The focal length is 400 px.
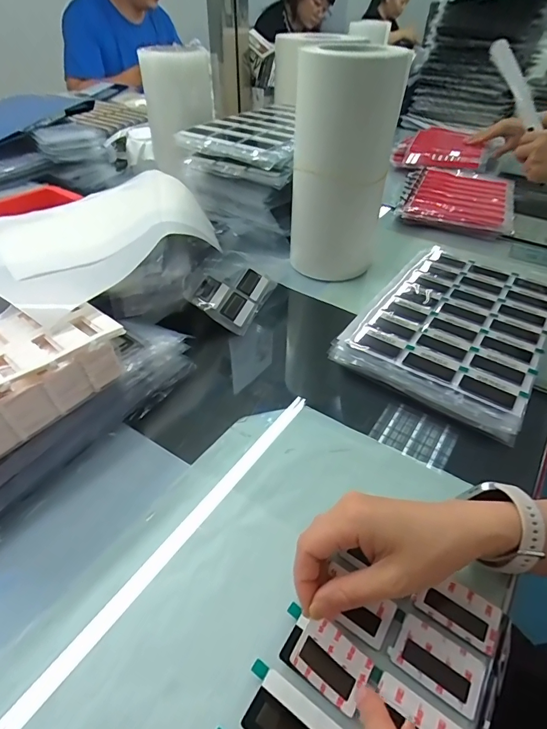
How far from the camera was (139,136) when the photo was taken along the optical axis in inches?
34.38

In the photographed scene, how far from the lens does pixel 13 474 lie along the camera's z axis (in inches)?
12.80

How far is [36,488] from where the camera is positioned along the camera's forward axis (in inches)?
13.82

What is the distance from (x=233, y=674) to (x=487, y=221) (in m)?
0.793

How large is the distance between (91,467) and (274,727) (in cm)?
24.7

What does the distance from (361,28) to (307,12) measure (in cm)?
129.8

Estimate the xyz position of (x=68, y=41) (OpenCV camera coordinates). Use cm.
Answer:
(-73.3, -115.7, 141.7)

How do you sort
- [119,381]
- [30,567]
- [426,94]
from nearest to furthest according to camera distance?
[30,567]
[119,381]
[426,94]

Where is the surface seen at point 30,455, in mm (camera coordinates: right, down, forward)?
(-207, 78, 337)

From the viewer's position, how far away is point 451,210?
2.511 ft

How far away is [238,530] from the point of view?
332 millimetres

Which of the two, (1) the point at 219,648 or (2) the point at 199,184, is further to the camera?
(2) the point at 199,184

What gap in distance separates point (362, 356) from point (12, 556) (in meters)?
0.375

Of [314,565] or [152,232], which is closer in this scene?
[314,565]

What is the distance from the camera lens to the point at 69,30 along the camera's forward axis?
140.6cm

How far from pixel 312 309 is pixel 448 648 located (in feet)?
1.443

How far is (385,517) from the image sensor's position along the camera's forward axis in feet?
0.841

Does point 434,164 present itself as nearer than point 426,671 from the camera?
No

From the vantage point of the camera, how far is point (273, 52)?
0.840 metres

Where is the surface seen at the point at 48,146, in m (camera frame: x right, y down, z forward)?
(-0.412, -0.399, 0.726)

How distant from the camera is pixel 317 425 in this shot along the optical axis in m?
0.416

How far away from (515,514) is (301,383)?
19.03 inches

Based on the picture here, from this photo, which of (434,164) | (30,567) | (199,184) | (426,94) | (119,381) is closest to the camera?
(30,567)
